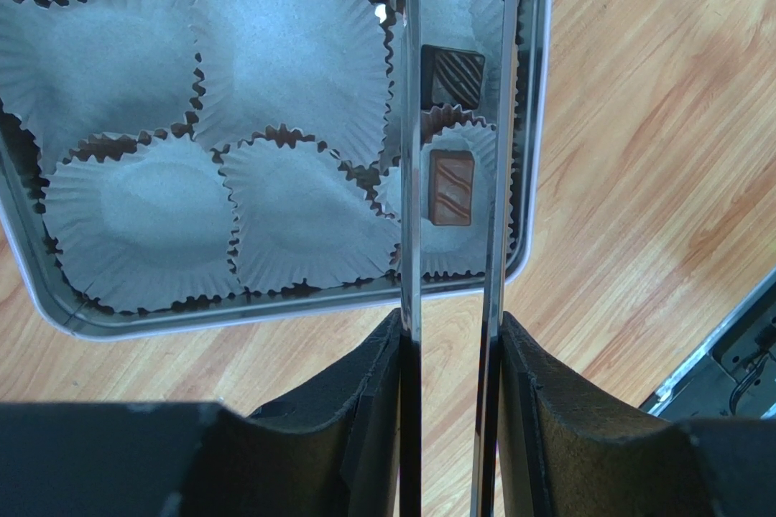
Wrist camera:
If this photo were rotated 90 degrees clockwise, would the square tin at (533, 161) end up nearer the top or bottom?
Answer:
bottom
From which side should air be blown at the square tin at (533, 161) to move it toward the photo's middle, left or right?
Answer:
right
